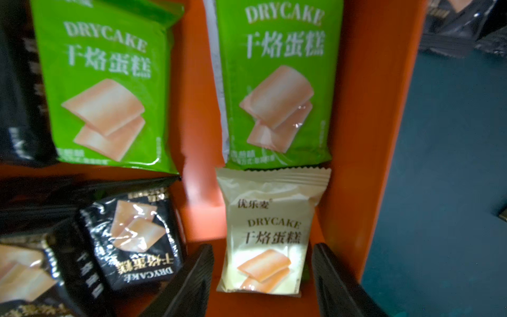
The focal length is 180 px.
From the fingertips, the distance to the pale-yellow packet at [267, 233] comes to 1.3cm.
